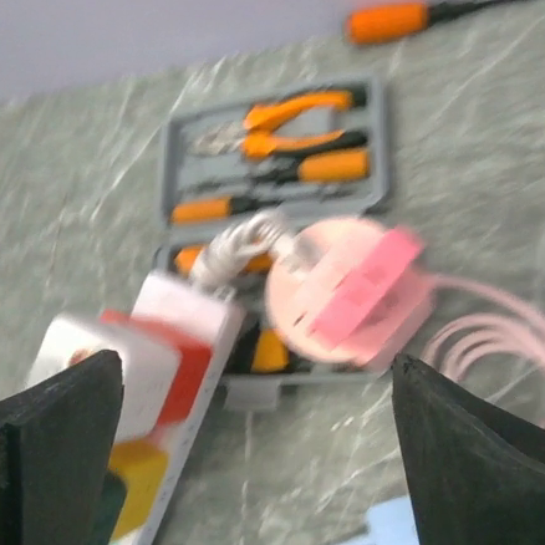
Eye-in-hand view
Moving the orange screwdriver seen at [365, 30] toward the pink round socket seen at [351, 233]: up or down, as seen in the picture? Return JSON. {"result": "down"}
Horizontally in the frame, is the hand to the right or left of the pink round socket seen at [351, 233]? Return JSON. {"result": "left"}
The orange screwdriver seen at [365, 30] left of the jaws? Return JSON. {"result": false}
